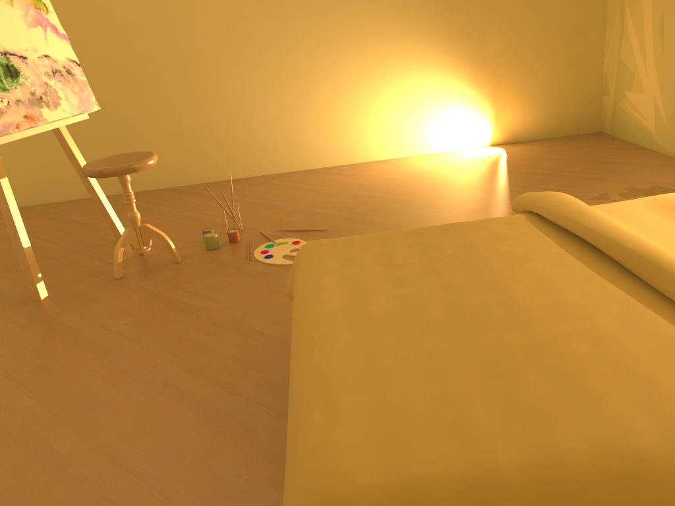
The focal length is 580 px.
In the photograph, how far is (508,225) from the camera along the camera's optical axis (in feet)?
5.65

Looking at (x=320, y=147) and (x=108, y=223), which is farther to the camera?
(x=320, y=147)

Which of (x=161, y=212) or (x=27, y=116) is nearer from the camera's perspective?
(x=27, y=116)

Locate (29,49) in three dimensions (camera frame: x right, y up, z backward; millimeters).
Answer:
(-1540, 1016, -2921)

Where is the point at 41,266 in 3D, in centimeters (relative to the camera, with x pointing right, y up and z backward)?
(-160, -7, -317)

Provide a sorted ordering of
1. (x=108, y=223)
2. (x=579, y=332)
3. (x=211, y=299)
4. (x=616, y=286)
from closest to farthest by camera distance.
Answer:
(x=579, y=332) < (x=616, y=286) < (x=211, y=299) < (x=108, y=223)

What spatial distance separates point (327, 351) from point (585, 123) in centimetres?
410

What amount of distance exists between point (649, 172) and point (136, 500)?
3.27 meters

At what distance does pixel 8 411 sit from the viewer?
1.89m

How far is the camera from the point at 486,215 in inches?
122

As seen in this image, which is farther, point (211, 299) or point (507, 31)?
point (507, 31)

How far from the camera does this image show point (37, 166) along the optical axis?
444cm

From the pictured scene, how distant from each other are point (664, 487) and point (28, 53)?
10.4 feet

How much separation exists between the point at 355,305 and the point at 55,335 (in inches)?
61.7

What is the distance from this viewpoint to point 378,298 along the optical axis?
1374 millimetres

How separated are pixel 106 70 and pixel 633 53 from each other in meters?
3.71

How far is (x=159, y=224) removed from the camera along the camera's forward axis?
12.0 ft

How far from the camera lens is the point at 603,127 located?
4554mm

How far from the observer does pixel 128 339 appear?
226cm

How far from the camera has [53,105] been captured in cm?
299

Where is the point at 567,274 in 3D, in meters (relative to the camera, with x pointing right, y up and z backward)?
(0.54, -0.05, -1.38)

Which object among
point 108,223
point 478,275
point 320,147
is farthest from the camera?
point 320,147

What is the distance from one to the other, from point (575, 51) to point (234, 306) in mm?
3414
